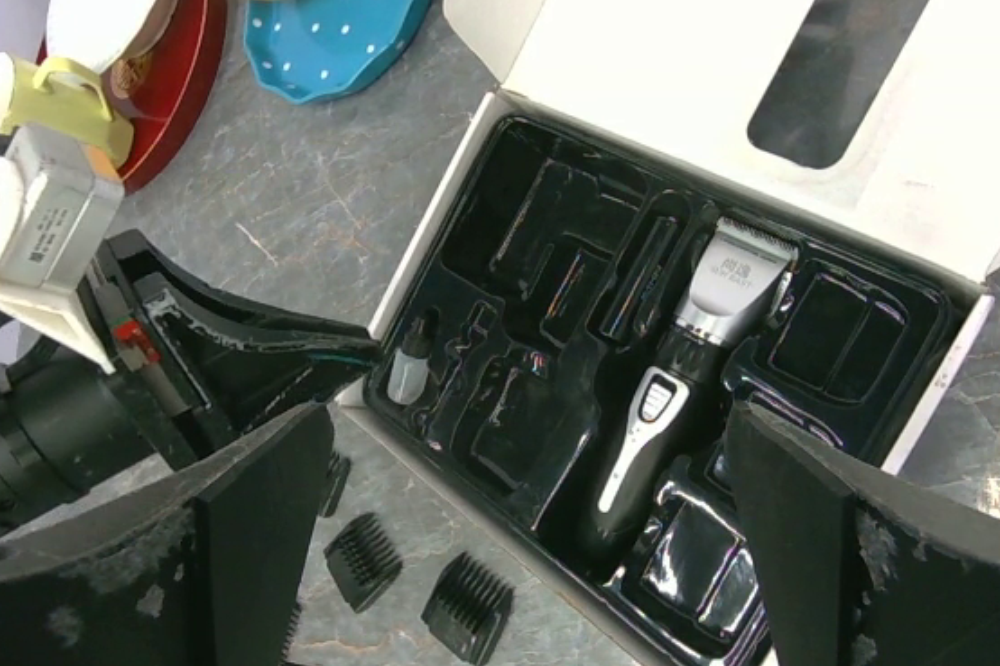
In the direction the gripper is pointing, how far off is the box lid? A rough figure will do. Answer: 11 in.
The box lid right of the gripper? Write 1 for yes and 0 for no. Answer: 1
